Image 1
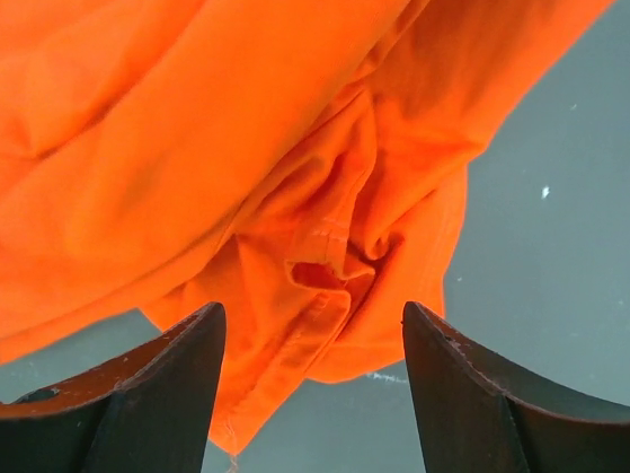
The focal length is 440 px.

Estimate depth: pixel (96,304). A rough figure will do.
19 centimetres
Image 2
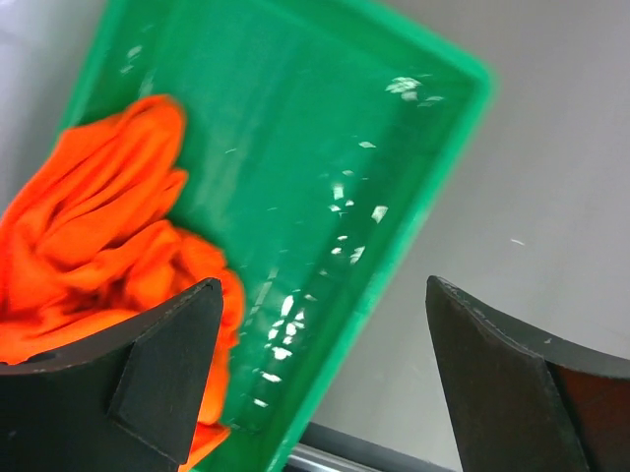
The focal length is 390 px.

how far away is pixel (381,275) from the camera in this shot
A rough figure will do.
27 centimetres
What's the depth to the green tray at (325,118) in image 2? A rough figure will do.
31 centimetres
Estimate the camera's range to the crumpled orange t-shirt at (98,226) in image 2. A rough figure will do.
25 centimetres
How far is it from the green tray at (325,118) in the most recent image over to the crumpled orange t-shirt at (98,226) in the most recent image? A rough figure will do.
18 centimetres
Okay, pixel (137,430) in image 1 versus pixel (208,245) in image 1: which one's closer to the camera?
pixel (137,430) in image 1
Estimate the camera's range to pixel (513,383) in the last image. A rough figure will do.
8 centimetres
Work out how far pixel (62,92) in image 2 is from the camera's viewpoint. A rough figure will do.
29 centimetres
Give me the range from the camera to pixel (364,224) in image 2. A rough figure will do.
32 centimetres
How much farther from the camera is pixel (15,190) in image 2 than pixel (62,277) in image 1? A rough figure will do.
12 centimetres
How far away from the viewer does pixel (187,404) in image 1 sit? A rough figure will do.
10 centimetres
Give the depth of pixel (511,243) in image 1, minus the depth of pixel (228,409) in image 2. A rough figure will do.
-12 centimetres
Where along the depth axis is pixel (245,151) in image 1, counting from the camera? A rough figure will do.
16 centimetres
